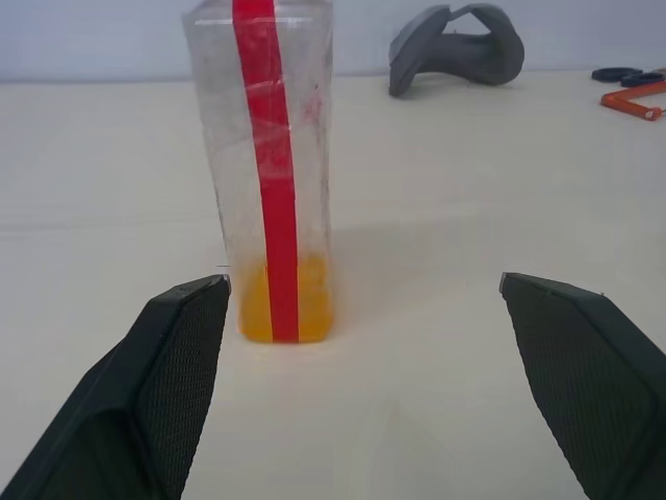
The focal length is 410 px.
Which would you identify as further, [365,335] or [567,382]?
[365,335]

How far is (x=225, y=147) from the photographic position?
0.149 m

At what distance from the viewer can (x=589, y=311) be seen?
2.86 inches

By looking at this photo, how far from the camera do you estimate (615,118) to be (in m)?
0.436

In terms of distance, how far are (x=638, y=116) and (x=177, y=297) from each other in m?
0.531

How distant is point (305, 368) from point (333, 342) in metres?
0.019

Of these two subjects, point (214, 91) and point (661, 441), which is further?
point (214, 91)

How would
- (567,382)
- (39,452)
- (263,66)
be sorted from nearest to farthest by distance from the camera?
1. (39,452)
2. (567,382)
3. (263,66)

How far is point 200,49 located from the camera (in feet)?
0.432

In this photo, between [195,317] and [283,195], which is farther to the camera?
[283,195]

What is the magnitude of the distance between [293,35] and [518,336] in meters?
0.112

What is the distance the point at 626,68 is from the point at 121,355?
0.714 m

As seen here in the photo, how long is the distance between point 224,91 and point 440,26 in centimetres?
38.5

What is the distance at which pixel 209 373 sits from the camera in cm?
8.6

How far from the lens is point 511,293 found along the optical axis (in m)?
0.101

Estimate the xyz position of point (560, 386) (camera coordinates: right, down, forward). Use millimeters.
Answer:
(44, 26, 78)

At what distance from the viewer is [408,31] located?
1.473ft

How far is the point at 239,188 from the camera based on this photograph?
15.6cm

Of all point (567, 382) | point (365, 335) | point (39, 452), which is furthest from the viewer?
point (365, 335)

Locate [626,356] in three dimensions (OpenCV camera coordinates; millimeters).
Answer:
(46, 16, 63)

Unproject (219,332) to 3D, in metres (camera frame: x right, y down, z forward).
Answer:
(-0.026, 0.019, 0.094)

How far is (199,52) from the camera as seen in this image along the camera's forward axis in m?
0.132

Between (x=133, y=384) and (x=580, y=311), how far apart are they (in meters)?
0.076
